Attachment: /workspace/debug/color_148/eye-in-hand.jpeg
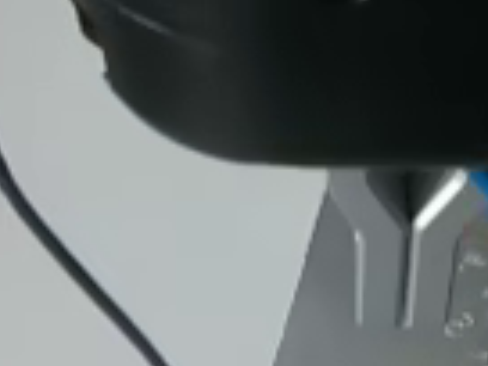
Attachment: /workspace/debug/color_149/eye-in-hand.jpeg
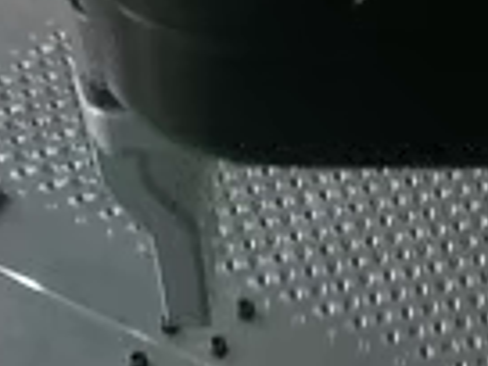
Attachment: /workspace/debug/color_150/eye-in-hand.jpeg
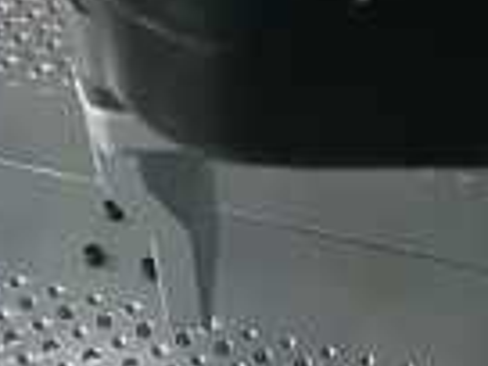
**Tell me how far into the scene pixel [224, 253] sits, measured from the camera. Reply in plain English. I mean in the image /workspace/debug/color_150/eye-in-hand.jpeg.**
Depth: 56.1 centimeters.

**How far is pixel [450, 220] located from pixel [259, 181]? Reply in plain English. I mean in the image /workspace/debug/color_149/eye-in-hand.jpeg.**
approx 11.7 centimeters

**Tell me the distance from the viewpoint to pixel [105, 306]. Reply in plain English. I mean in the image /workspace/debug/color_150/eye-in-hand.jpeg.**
That's 54.3 centimeters.

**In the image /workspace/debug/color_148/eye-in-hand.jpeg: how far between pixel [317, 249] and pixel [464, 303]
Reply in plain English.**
Straight line: 4.7 centimeters.

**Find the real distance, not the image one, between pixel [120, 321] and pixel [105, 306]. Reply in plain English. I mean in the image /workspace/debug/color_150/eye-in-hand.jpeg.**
About 1.1 centimeters apart.

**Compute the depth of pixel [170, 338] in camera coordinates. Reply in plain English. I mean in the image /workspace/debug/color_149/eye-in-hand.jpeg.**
That's 57.1 centimeters.

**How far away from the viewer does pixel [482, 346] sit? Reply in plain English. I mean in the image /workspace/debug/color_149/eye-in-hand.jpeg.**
Estimated at 58.1 centimeters.

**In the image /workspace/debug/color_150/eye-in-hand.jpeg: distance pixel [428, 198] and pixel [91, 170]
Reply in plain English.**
Around 18.2 centimeters, point to point.

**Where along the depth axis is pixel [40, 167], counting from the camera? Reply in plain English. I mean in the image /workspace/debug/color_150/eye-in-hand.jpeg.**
Close to 59.7 centimeters.

